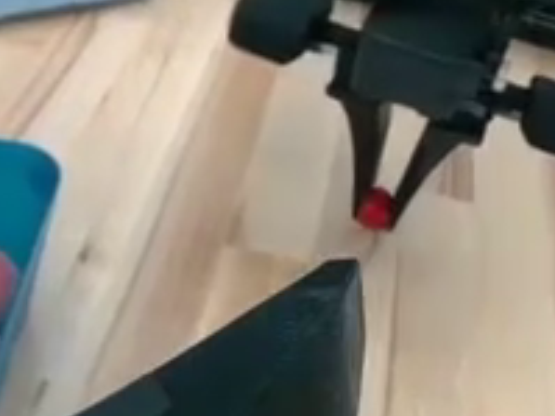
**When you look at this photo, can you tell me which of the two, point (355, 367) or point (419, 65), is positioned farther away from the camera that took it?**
Point (419, 65).

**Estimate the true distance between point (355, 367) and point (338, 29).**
0.365 meters.

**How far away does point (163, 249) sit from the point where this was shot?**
0.459 meters.

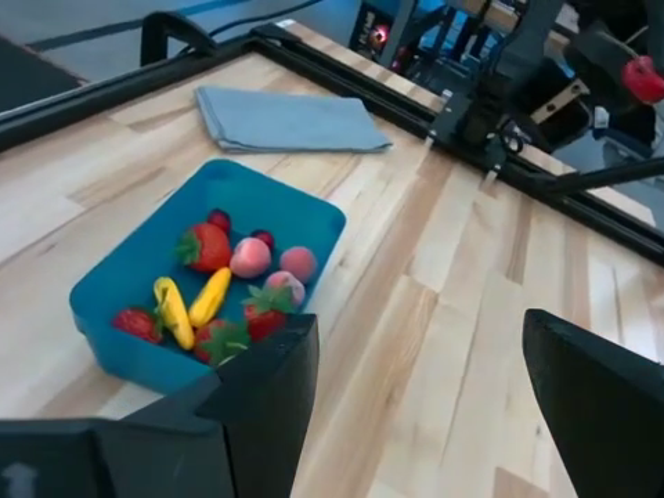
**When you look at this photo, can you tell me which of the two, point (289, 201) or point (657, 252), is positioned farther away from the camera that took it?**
Point (657, 252).

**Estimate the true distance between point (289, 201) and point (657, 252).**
0.576 meters.

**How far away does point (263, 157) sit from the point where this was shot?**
0.527 meters.

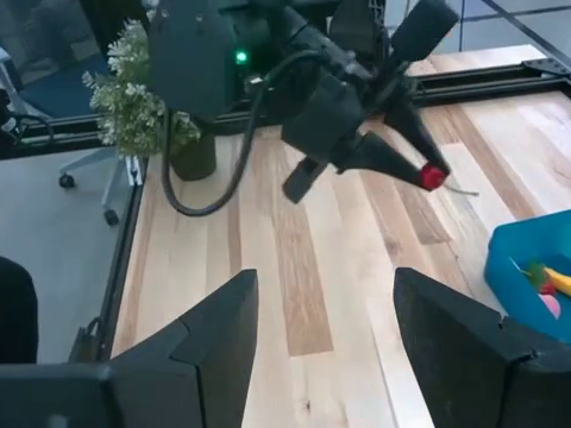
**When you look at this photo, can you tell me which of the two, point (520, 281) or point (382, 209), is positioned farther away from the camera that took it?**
Point (382, 209).

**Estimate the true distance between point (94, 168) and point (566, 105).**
2.027 meters.

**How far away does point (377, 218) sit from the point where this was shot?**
0.508 meters.

